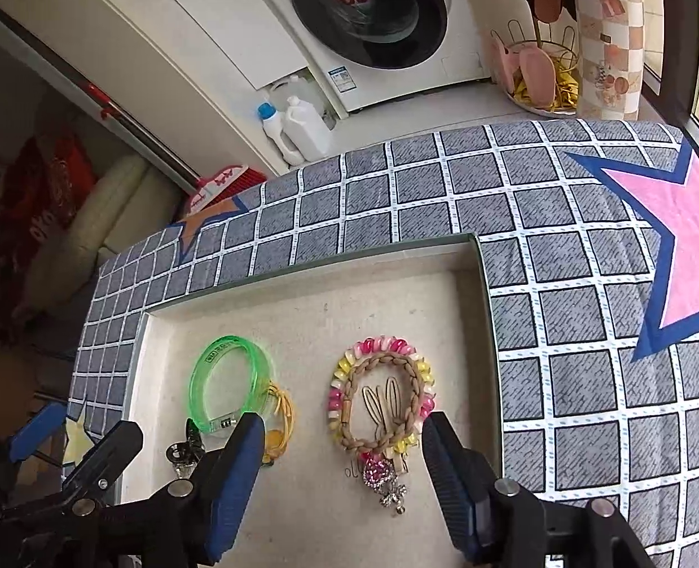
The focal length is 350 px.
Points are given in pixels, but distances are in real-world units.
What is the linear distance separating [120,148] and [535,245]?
143.5 cm

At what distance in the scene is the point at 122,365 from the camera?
33.0 cm

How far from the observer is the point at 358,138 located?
3.999 ft

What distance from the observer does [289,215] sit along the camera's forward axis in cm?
29.7

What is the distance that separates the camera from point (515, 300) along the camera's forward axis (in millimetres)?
186

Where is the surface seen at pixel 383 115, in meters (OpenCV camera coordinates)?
(0.132, -0.654, 1.223)

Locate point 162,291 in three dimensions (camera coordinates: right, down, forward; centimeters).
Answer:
(-20.6, 0.3, 34.6)

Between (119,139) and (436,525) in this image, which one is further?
(119,139)

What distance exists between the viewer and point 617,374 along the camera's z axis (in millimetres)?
140

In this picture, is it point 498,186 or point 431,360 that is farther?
point 498,186

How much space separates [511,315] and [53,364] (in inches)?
78.81

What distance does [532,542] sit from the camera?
0.048 m

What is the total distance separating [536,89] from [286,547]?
121.6 centimetres

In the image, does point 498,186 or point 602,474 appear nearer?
point 602,474

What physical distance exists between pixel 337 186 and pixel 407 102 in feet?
3.709

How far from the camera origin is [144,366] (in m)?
0.272

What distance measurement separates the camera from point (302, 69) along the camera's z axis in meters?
1.128

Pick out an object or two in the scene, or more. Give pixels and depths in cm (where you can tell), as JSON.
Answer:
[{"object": "sparkly pink charm", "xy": [379, 476], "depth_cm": 16.1}, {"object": "pink-and-yellow spiral hair tie", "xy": [379, 394]}]
